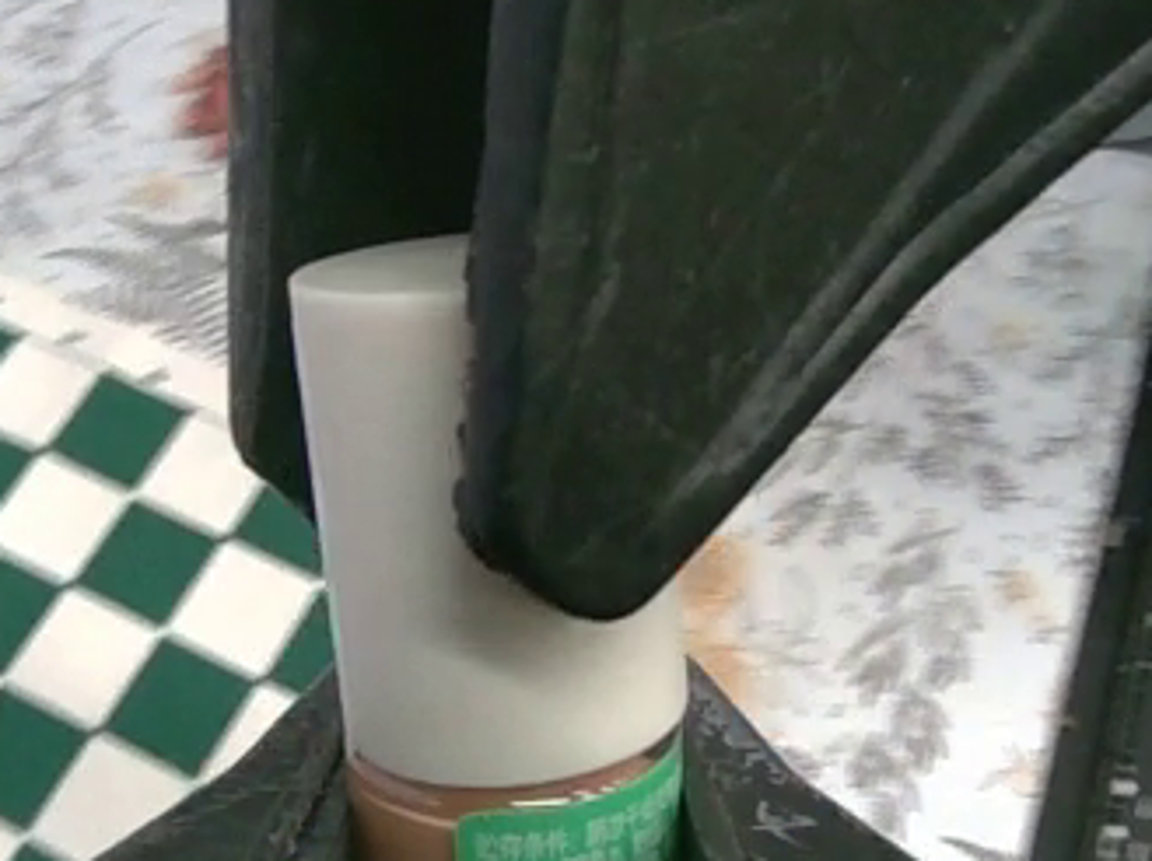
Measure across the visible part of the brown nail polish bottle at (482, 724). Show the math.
Physical size ≈ 2.3 cm
Opposite edges: (346, 739), (684, 704)
Size in pixels = √((684 − 346)² + (739 − 704)²) = 340 px
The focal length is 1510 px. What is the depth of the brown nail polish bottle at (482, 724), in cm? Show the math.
Distance = focal length × physical size / size in pixels = 1510 × 2.3 / 340 = 10.2 cm
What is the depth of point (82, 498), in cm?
50.1
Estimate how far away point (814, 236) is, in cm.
8.5
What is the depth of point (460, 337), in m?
0.090
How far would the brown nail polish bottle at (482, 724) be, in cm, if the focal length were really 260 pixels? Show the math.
Distance = focal length × physical size / size in pixels = 260 × 2.3 / 340 = 1.8 cm
